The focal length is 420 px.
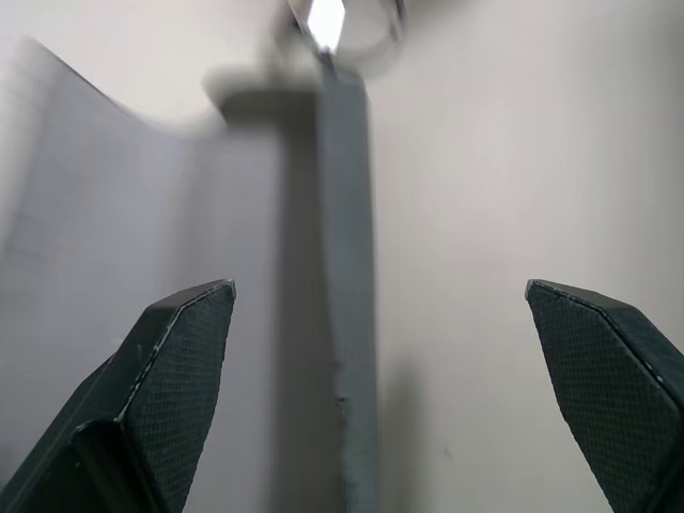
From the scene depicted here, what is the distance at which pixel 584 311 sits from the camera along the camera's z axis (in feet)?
0.257

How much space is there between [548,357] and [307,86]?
0.150 metres

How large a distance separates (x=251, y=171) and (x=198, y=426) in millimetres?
117

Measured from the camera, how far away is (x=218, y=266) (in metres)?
0.159

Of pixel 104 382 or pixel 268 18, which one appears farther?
pixel 268 18

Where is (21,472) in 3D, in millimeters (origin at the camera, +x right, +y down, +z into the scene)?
(-39, 26, 51)

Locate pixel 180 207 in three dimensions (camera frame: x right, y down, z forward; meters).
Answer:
(-0.066, -0.020, 0.169)

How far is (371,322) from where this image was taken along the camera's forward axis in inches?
5.70

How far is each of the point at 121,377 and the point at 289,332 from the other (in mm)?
87

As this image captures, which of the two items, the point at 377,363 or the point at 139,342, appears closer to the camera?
the point at 139,342

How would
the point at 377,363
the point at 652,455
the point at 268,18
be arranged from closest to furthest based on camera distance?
the point at 652,455 < the point at 377,363 < the point at 268,18

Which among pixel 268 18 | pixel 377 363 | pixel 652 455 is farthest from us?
pixel 268 18

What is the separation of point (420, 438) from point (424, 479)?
1.1 cm

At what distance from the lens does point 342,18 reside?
20.2 cm

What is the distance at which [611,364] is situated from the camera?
7.0 centimetres

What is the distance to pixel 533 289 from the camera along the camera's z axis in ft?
0.328

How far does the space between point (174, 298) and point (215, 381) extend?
2.0 cm

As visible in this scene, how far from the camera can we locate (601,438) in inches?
2.85

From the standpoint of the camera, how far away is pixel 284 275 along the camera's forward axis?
0.155 metres

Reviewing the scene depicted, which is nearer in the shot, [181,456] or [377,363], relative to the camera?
[181,456]

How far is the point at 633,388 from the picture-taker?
0.212 ft

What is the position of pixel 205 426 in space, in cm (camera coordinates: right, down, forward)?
(-2.7, 3.3, 8.2)
